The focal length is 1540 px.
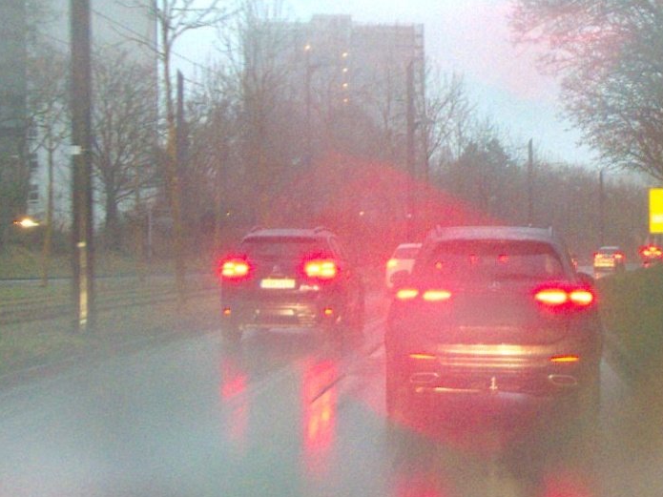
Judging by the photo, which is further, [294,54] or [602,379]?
[294,54]

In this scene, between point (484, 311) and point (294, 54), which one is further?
point (294, 54)

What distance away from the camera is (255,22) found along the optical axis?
37528 millimetres

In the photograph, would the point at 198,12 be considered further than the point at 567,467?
Yes

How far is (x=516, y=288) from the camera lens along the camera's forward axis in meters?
12.2

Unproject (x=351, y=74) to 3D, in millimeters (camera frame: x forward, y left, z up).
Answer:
(48055, -641, 5168)

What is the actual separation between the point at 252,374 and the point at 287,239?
6.26ft

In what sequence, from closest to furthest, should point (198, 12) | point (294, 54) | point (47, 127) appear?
point (198, 12) → point (294, 54) → point (47, 127)

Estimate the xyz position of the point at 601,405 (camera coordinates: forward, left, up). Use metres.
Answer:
(12.13, -2.14, -1.19)

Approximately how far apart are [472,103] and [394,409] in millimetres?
2414

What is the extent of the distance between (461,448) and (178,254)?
1706 cm

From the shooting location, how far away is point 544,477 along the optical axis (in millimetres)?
12106

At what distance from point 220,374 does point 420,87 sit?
35.5 feet

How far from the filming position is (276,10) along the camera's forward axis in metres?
38.2

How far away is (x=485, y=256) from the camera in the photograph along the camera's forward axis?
1223 centimetres

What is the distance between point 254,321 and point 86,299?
2.38 m

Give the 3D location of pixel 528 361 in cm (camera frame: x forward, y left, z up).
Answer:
(1218, -156, -86)

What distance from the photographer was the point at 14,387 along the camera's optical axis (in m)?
15.9

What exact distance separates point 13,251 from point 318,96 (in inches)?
1315

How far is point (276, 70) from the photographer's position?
126ft

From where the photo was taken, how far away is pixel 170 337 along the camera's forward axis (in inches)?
870

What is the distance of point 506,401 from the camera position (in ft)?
40.0

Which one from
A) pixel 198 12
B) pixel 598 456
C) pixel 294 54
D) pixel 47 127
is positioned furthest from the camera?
pixel 47 127
